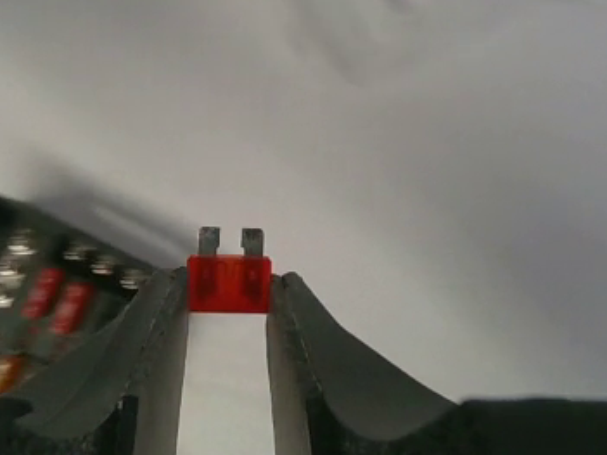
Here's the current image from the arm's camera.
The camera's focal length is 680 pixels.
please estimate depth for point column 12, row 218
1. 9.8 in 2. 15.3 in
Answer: 1. 9.8 in
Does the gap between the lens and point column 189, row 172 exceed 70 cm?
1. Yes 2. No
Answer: 2. No
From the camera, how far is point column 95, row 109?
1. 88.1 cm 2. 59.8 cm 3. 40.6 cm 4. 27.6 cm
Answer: 4. 27.6 cm
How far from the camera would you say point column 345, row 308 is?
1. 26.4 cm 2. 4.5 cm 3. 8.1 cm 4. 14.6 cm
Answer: 1. 26.4 cm
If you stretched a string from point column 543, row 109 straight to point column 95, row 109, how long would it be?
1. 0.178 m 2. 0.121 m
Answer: 1. 0.178 m
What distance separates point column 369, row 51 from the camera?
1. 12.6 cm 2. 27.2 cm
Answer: 2. 27.2 cm
